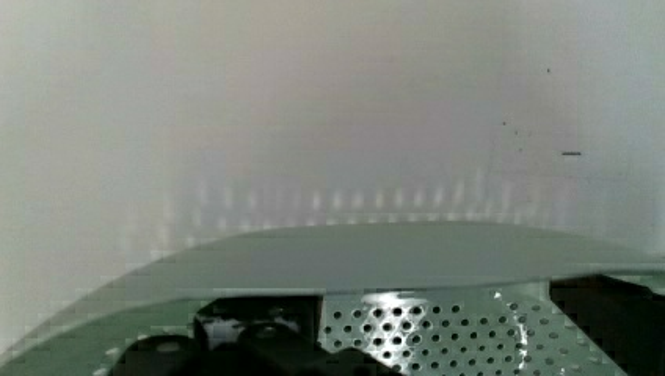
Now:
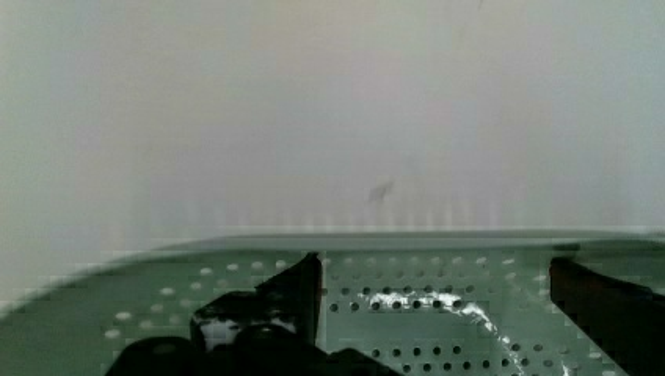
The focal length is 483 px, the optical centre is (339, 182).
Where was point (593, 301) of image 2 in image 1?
on the gripper
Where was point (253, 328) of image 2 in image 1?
on the gripper
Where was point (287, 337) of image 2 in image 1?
on the gripper
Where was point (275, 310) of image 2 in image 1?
on the gripper
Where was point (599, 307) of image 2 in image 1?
on the gripper
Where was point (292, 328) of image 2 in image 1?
on the gripper
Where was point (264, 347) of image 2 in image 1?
on the gripper
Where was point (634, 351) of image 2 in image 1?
on the gripper
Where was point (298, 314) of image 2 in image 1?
on the gripper
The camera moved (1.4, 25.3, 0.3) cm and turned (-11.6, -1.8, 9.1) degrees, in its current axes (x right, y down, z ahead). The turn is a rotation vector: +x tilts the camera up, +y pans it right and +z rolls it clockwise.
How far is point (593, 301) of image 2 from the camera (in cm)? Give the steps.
Match in image 1: it moves with the camera, so can't triangulate
Depth by eye ≈ 14.5 cm
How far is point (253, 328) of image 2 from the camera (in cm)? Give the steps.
Match in image 1: it moves with the camera, so can't triangulate
Depth by eye ≈ 10.5 cm
